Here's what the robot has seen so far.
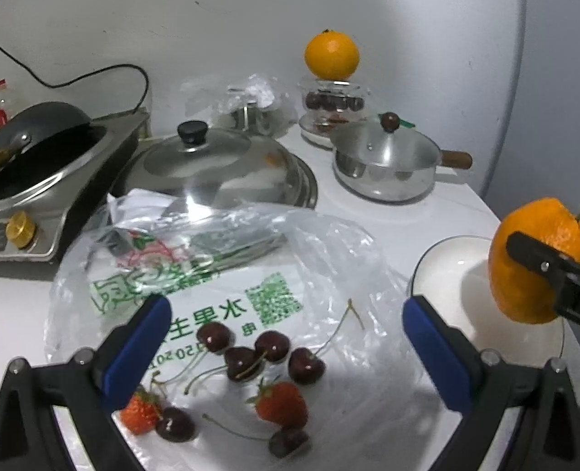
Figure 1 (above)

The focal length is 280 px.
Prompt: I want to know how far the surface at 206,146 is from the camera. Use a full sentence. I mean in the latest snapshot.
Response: The distance between the camera and the surface at 206,146 comes out to 347 millimeters.

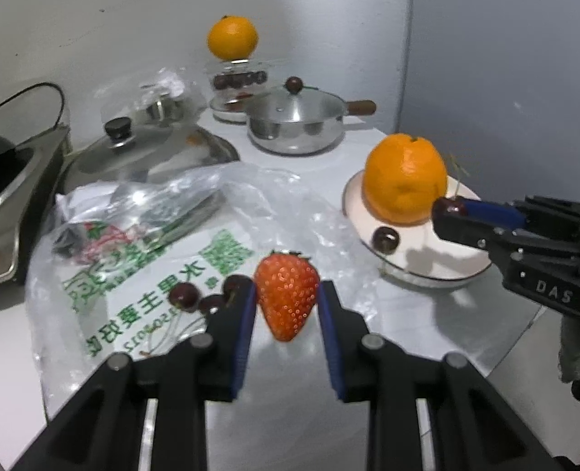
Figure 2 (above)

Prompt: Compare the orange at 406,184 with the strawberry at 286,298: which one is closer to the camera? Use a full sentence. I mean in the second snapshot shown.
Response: Of the orange at 406,184 and the strawberry at 286,298, the shallower in depth is the strawberry.

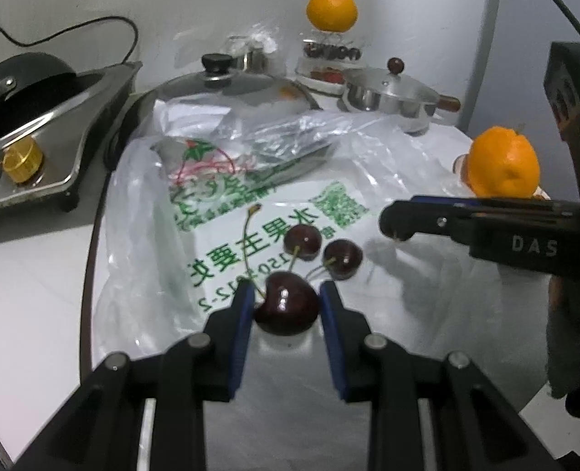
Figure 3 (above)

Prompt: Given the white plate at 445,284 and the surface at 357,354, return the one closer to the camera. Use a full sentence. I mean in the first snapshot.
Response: From the camera's viewpoint, the closer of the white plate at 445,284 and the surface at 357,354 is the surface at 357,354.

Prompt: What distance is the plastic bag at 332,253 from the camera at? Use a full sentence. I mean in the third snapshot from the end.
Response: The depth at the plastic bag at 332,253 is 233 millimeters.

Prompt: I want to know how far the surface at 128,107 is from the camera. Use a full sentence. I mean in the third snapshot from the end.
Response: The surface at 128,107 has a depth from the camera of 528 millimeters.

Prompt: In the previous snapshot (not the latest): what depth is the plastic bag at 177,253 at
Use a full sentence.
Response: From the lens, the plastic bag at 177,253 is about 280 millimeters away.

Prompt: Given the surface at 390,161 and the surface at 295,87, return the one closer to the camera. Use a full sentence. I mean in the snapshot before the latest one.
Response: Of the surface at 390,161 and the surface at 295,87, the one in front from the camera's view is the surface at 390,161.

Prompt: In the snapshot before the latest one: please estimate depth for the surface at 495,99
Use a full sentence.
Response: The surface at 495,99 is at a depth of 367 millimeters.

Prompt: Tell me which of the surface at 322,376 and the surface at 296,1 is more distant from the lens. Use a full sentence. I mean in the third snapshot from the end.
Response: Comparing the surface at 296,1 and the surface at 322,376, the more distant object is the surface at 296,1.

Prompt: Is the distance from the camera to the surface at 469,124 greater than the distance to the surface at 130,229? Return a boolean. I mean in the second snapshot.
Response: true

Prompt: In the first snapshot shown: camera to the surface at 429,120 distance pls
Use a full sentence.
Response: Along the camera's viewing axis, the surface at 429,120 is 620 millimeters out.

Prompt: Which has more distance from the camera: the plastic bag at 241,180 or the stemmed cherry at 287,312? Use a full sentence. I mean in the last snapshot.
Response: Between the stemmed cherry at 287,312 and the plastic bag at 241,180, the one lying at greater depth is the plastic bag.

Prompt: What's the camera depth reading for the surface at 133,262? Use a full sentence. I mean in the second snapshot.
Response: The photo places the surface at 133,262 at a depth of 256 millimeters.

